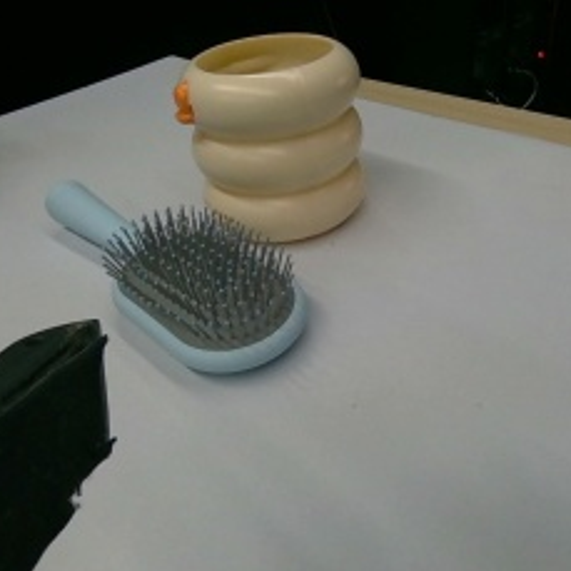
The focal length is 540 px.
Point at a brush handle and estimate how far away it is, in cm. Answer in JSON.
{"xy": [81, 210], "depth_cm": 34.0}
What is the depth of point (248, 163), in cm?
29.0
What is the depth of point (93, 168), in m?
0.447
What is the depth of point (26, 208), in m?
0.403
